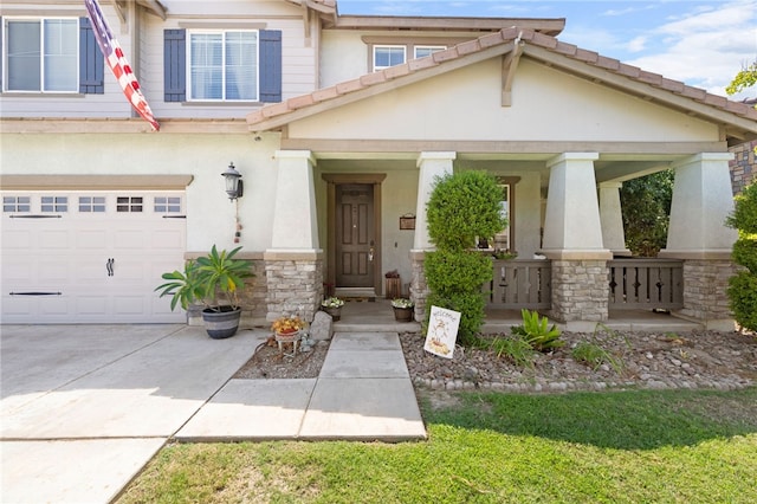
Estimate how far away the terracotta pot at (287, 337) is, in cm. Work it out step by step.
Opposite edges: (274, 337), (300, 337)
Real size ≈ 36.2 cm
Size in pixels = 300 - 274 = 26 px
Focal length ≈ 340 px
Depth = focal length · real size / size in pixels = 340 · 36.2 / 26 = 473.4 cm
